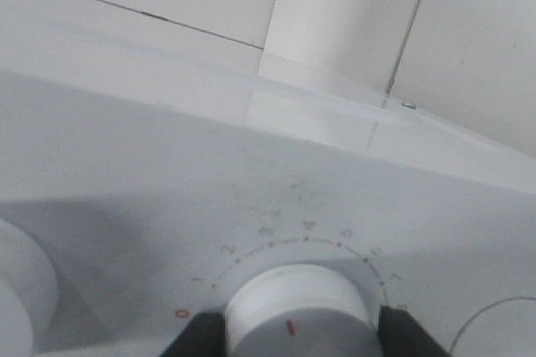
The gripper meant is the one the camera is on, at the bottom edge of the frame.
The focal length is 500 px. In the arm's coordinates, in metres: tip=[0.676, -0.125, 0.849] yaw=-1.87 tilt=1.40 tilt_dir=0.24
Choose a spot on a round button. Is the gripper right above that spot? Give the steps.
Round button: at (509, 349)
Where the gripper would land: (297, 353)
Gap right in the picture ≈ 0.000 m
Gap up in the picture ≈ 0.009 m
Picture right, in the arm's axes = (cos(yaw), sin(yaw)) = (cos(-1.87), sin(-1.87)) = (-0.295, -0.956)
Picture up, in the arm's axes = (-sin(yaw), cos(yaw)) = (0.956, -0.295)
Move = gap right × picture right + gap up × picture up = 0.000 × (-0.295, -0.956) + 0.009 × (0.956, -0.295) = (0.009, -0.003) m
New position = tip + move = (0.676, -0.125) + (0.009, -0.003) = (0.685, -0.128) m
Distance to move = √(0.009² + (-0.003)²) = 0.009 m
Lined up (within 0.02 m)? 0.009 < 0.02, so yes
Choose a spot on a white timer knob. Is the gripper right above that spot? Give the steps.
White timer knob: at (299, 353)
Where the gripper would land: (297, 353)
Gap right in the picture ≈ 0.012 m
Gap up in the picture ≈ -0.006 m
Picture right, in the arm's axes = (cos(yaw), sin(yaw)) = (cos(-1.87), sin(-1.87)) = (-0.295, -0.956)
Picture up, in the arm's axes = (-sin(yaw), cos(yaw)) = (0.956, -0.295)
Move = gap right × picture right + gap up × picture up = 0.012 × (-0.295, -0.956) + (-0.006) × (0.956, -0.295) = (-0.009, -0.010) m
New position = tip + move = (0.676, -0.125) + (-0.009, -0.010) = (0.667, -0.135) m
Distance to move = √((-0.009)² + (-0.010)²) = 0.013 m
Lined up (within 0.02 m)? 0.013 < 0.02, so yes
